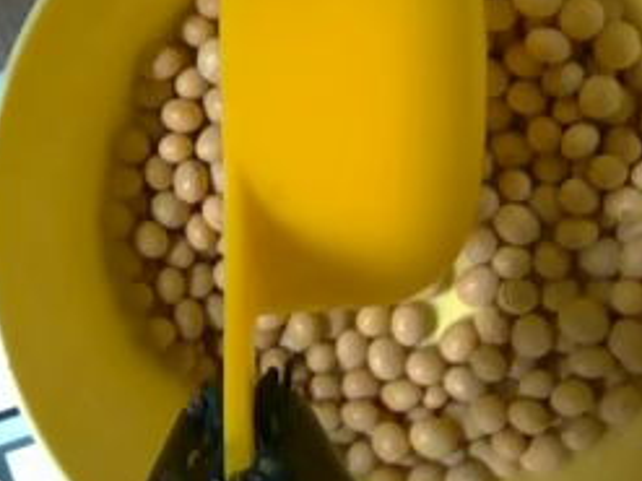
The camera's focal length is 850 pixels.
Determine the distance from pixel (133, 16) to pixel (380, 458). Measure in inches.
Around 3.4 inches, point to point.

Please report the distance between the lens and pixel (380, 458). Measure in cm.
About 15.4 centimeters from the camera.

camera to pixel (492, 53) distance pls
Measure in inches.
Maybe 5.6 inches.

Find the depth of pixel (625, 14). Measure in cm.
Depth: 14.0 centimeters.

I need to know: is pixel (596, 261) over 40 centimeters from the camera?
Nope.

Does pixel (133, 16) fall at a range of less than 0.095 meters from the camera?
Nope.

